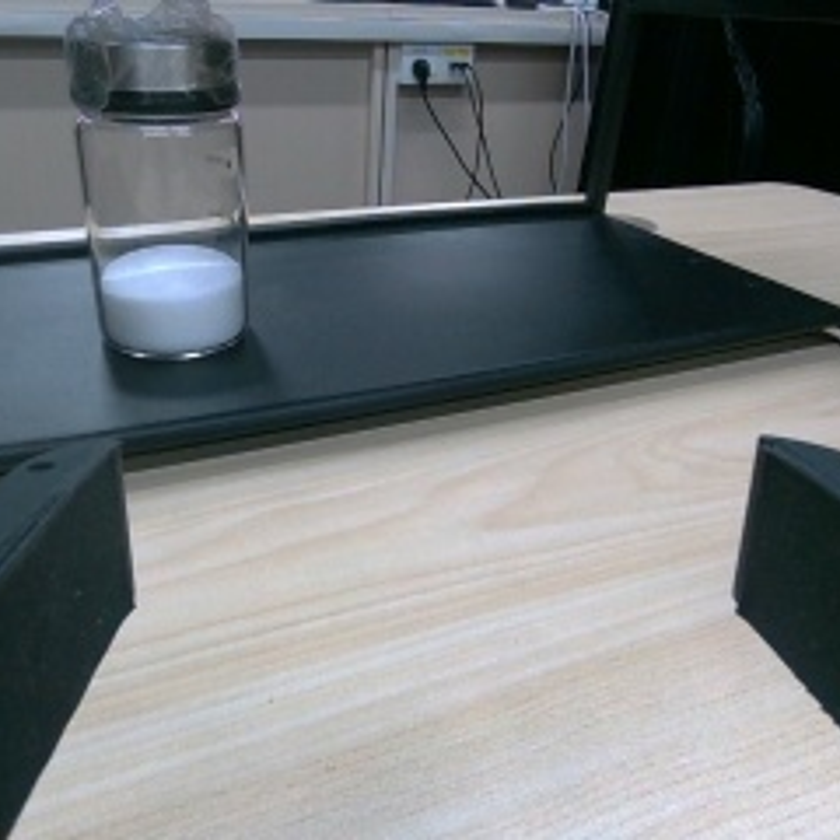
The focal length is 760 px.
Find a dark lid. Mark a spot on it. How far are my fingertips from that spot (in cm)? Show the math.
Where the fingertips would meet: pixel (435, 470), depth ≈ 11.4 cm
Dark lid: pixel (169, 71), depth ≈ 23.5 cm
Ahead = object depth − fingertip depth = 23.5 − 11.4 = 12.1 cm
Right of the fingertips ≈ -7.2 cm
Down from the fingertips ≈ -11.6 cm
Total distance = √(ahead² + right² + down²) = √(12.1² + (-7.2)² + (-11.6)²) = 18.2 cm
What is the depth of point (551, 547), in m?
0.210
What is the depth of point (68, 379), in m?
0.264
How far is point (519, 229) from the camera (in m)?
0.448
